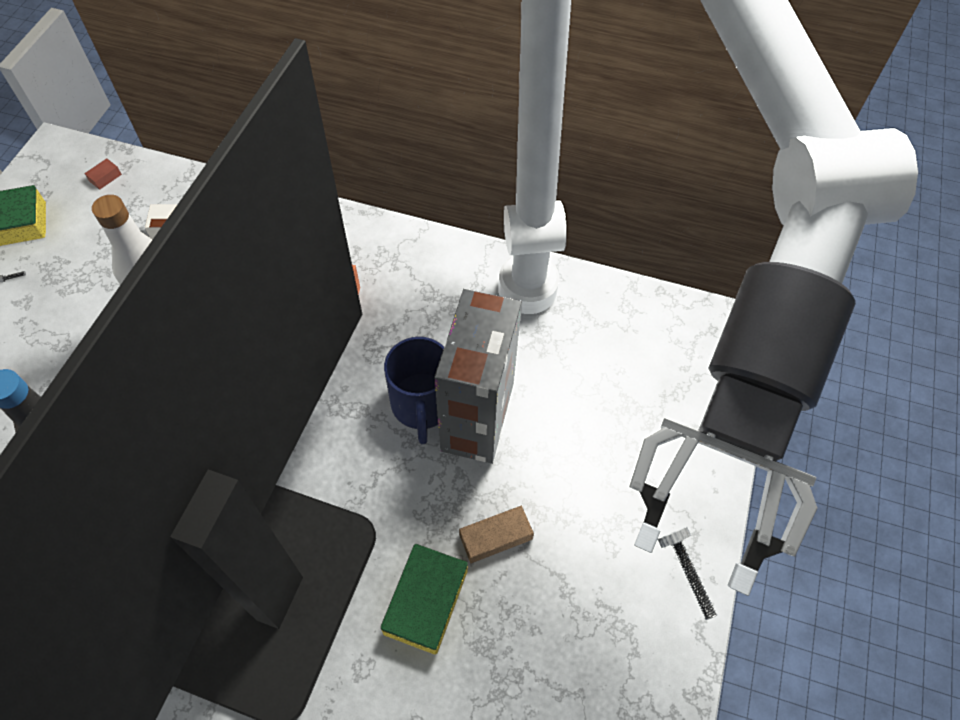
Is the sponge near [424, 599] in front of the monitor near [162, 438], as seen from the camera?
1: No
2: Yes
1: No
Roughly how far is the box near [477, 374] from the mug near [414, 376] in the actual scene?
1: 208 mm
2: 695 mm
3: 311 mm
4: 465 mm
1: 208 mm
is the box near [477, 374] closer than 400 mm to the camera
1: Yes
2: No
2: No
